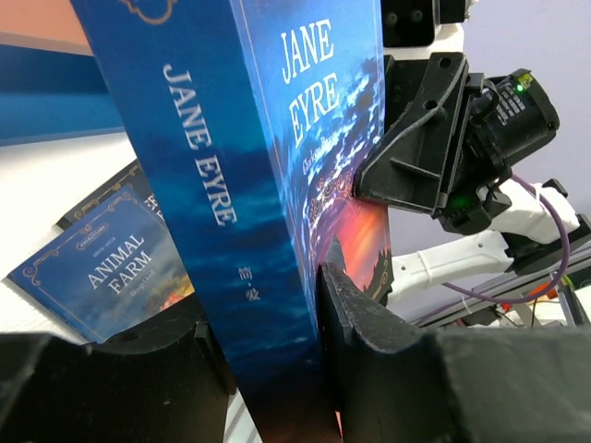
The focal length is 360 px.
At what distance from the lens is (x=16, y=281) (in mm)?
292

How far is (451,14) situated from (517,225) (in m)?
0.300

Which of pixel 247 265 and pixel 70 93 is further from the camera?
pixel 70 93

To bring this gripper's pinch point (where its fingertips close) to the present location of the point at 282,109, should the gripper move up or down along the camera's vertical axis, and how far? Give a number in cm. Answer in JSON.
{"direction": "up", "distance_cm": 4.3}

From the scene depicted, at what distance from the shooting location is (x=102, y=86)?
1.579 feet

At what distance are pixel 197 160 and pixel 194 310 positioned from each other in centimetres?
4.3

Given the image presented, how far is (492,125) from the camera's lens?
28.4 centimetres

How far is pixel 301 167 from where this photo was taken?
10.1cm

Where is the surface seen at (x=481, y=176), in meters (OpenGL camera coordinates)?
(0.168, 0.046, -0.328)

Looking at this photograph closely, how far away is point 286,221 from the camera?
0.241ft

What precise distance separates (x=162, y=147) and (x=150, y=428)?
4.8cm

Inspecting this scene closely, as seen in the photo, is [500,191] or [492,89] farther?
[500,191]

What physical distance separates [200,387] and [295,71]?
7.9cm

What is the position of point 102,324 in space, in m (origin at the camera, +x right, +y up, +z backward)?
(-0.178, -0.089, -0.326)

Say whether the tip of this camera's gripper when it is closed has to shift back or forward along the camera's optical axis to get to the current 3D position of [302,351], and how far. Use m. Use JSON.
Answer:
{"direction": "back", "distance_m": 0.060}

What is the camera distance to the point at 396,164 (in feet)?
0.671

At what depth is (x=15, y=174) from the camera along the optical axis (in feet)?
1.118

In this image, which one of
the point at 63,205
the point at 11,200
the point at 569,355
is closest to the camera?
the point at 569,355

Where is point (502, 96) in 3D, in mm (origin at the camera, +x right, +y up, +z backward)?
(158, 101, -276)

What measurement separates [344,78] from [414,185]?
0.110 meters

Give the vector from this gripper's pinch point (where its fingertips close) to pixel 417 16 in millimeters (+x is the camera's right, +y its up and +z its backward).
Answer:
(88, 160, -95)

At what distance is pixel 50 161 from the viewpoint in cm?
37.8

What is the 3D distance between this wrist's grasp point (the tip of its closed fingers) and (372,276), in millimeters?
83

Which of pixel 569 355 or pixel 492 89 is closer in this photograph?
pixel 569 355

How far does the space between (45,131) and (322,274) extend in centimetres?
39.7

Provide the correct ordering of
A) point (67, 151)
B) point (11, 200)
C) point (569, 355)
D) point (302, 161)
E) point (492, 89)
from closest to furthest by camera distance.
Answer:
1. point (569, 355)
2. point (302, 161)
3. point (492, 89)
4. point (11, 200)
5. point (67, 151)

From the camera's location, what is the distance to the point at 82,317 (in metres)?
0.316
